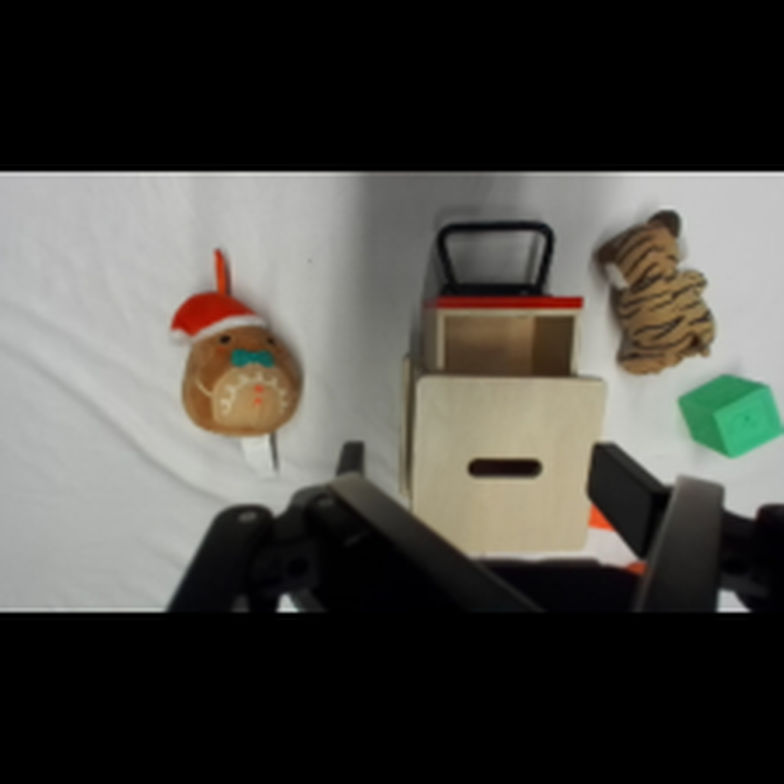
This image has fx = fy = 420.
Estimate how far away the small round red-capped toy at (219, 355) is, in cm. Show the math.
Physical span: about 13.4 cm
Endpoints: (185, 305), (272, 433)
Span in the image = sqrt((272 - 185)^2 + (433 - 305)^2) = 155 px
Distance = focal length * physical span / span in the image = 420 * 13.4 / 155 = 36.3 cm
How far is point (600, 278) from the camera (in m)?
0.434
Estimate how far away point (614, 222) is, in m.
0.421
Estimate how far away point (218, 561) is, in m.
0.087
